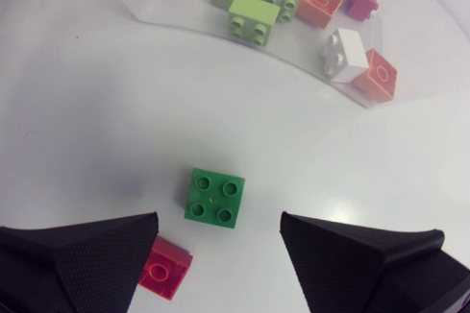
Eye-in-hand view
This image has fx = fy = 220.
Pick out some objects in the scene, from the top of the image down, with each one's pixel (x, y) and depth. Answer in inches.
light green toy brick: [252, 21], 4.6 in
clear plastic container: [298, 42], 5.3 in
dark green toy brick: [214, 199], 5.0 in
red toy brick: [167, 264], 5.0 in

